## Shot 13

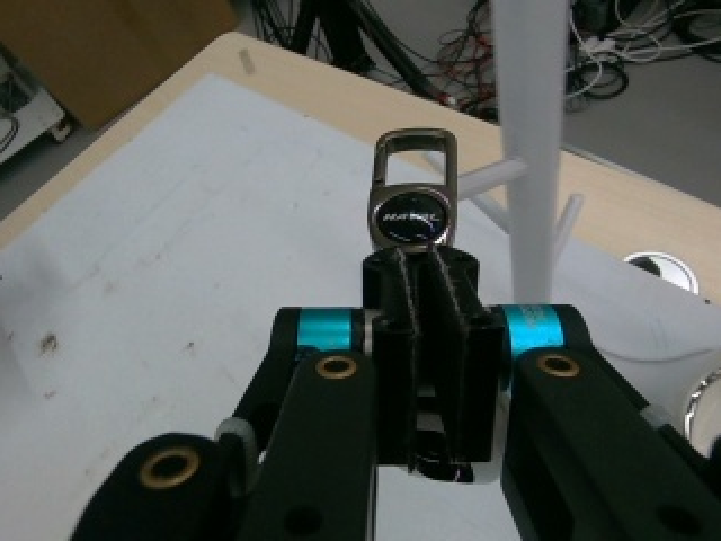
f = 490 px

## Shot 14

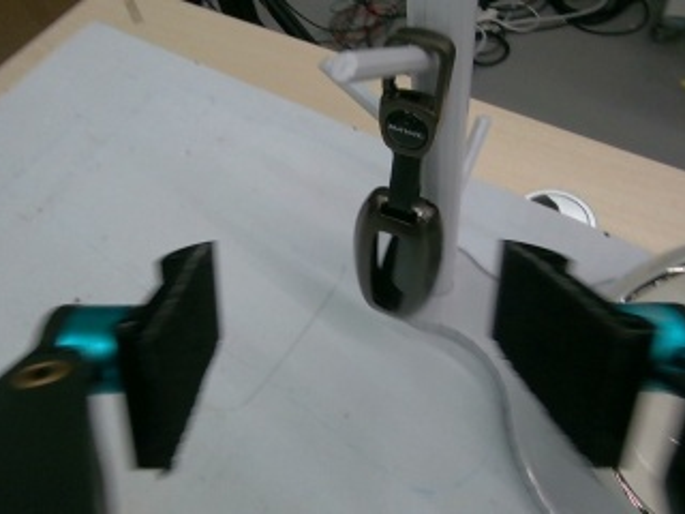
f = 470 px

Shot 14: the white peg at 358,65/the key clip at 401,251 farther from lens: the key clip
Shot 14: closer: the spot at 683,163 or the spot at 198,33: the spot at 198,33
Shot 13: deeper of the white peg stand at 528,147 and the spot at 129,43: the spot at 129,43
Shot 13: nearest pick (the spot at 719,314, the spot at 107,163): the spot at 719,314
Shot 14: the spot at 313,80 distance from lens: 446 millimeters
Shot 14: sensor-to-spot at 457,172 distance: 197 millimeters
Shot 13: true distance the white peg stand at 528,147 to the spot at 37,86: 2146 millimeters
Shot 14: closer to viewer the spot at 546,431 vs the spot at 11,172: the spot at 546,431
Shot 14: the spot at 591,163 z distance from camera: 369 millimeters
